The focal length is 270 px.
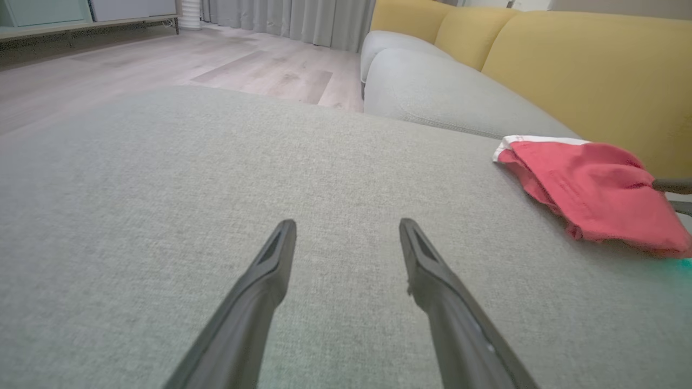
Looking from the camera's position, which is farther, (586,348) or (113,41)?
(113,41)

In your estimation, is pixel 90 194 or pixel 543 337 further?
pixel 90 194

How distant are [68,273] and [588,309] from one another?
322mm

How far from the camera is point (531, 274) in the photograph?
0.188 meters

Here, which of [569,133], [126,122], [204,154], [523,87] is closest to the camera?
[204,154]

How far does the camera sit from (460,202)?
238 mm

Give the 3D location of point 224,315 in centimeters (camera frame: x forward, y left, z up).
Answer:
(6.6, 3.0, -2.7)

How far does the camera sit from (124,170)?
203 millimetres

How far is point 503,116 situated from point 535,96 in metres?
0.525

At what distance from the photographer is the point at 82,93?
1.112 m

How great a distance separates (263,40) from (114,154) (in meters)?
3.231

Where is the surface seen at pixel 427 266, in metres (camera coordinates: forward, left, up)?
(0.080, -0.025, -0.018)

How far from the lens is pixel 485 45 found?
57.98 inches

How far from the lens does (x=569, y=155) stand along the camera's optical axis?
26.0cm

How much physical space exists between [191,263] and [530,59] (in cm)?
141.3

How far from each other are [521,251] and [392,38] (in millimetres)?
2063

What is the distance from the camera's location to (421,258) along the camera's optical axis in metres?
0.083

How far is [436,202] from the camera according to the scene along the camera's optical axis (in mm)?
232

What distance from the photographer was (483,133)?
1.986ft

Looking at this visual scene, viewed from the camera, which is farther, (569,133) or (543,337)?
(569,133)

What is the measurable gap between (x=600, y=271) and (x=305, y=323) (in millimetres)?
233

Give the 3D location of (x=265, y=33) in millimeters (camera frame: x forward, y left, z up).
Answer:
(3239, 1004, 2168)

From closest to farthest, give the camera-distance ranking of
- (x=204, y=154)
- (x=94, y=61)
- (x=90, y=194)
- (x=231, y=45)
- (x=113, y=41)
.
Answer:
(x=90, y=194) < (x=204, y=154) < (x=94, y=61) < (x=113, y=41) < (x=231, y=45)
